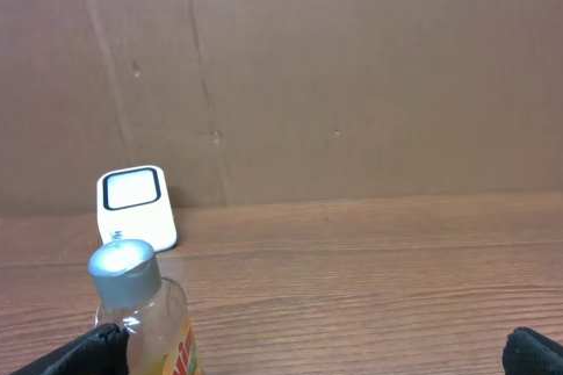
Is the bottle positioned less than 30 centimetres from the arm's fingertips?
Yes.
